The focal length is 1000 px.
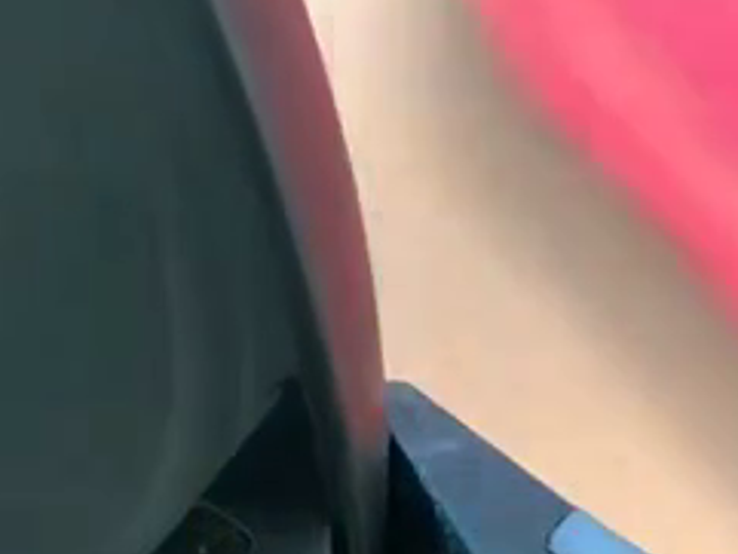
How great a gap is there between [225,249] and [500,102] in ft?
0.491

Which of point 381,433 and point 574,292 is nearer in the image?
point 381,433

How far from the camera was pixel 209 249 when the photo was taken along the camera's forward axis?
0.106 metres

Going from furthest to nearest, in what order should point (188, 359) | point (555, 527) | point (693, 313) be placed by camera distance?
1. point (693, 313)
2. point (188, 359)
3. point (555, 527)

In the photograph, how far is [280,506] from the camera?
0.075 meters

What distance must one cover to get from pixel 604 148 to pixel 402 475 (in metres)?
0.159

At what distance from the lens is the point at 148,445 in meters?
0.117

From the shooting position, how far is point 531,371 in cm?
23.8

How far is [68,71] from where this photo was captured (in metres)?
0.106

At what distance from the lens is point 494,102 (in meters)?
0.242

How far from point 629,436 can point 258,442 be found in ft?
0.536

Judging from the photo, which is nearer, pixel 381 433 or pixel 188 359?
pixel 381 433

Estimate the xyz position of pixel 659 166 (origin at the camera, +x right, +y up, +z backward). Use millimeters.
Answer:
(59, 23, -212)

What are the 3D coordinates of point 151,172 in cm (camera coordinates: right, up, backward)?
(-2.4, 1.1, -10.6)

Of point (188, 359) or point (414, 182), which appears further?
point (414, 182)

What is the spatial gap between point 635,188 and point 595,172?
0.034 ft

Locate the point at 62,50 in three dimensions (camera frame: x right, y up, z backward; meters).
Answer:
(-0.033, 0.024, -0.105)

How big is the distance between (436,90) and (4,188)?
0.147 meters

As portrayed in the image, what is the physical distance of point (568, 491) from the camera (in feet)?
0.774

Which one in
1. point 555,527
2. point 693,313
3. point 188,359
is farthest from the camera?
point 693,313

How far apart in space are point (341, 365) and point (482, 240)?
0.546 ft

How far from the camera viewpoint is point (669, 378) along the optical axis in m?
0.232

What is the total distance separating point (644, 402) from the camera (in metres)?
0.233
